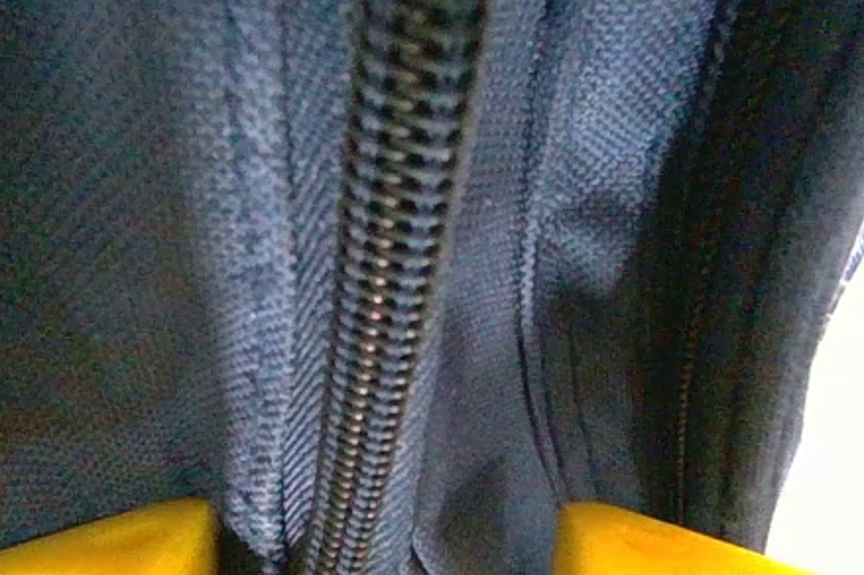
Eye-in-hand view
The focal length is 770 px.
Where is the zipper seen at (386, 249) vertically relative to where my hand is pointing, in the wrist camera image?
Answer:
Nudge it 43 mm up.
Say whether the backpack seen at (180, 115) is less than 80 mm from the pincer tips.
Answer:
Yes.
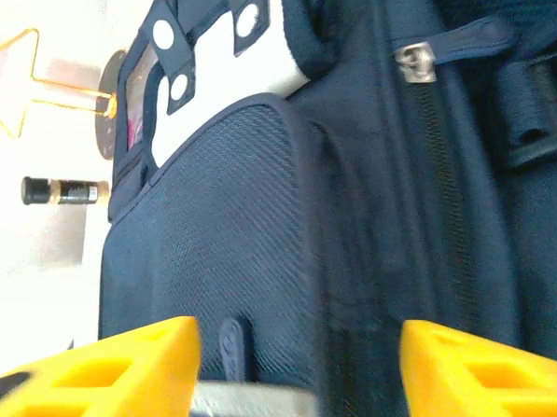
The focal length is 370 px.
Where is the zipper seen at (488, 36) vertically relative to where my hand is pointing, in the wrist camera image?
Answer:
Nudge it 69 mm up.
